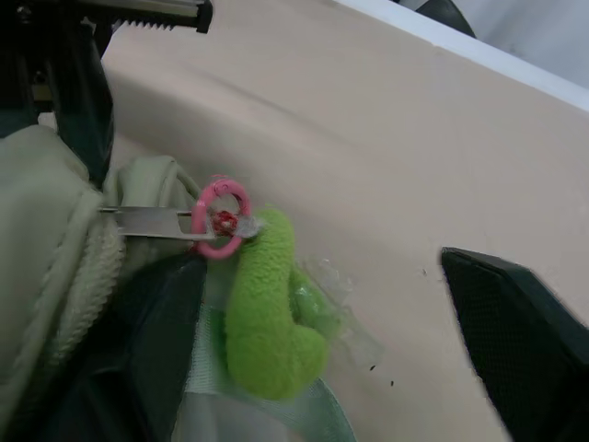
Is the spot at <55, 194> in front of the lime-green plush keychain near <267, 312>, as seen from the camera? Yes.
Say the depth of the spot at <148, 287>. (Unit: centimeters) 6.8cm.
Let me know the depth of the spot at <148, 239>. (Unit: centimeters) 8.8cm.
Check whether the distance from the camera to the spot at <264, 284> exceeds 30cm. No.
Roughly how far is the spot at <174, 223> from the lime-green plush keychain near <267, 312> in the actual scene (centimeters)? 3.9cm.
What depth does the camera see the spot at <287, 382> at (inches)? 4.1in.
